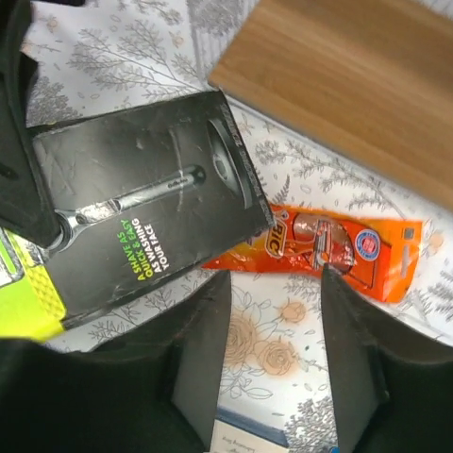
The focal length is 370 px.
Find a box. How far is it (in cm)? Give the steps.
Pixel: (157, 191)
Edge pixels: (62, 125), (136, 297)
Size in pixels = √((136 − 62)² + (297 − 125)²) = 187 px
Real size ≈ 9.9 cm
Distance from the camera = focal length × real size ÷ size in pixels = 370 × 9.9 ÷ 187 = 19.6 cm
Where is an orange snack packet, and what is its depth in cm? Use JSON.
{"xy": [375, 252], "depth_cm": 30.8}
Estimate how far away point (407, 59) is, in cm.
36.2
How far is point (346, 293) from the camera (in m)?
0.12
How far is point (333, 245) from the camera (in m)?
0.30
